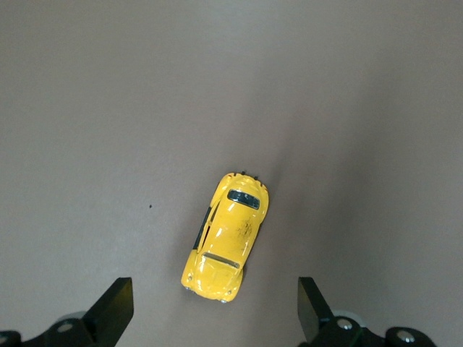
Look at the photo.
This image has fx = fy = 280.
How far above or below the gripper's pointing line is the car at (226, 234) in the wrist camera image? -> Up 1.2 cm
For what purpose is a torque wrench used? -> A torque wrench is used to tighten a fastener to a specified torque.
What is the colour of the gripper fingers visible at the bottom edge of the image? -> Black
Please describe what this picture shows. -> The picture shows a yellow toy car resting on a plain grey surface, viewed from above, with two dark gripper fingers visible at the lower edge.
From the tips of the fingers, how far forward along the approach axis is the car at (226, 234)? -> Roughly 5.8 cm
Which way is the car at (226, 234) from the fingertips, left or right, and how far? -> Right 0.4 cm
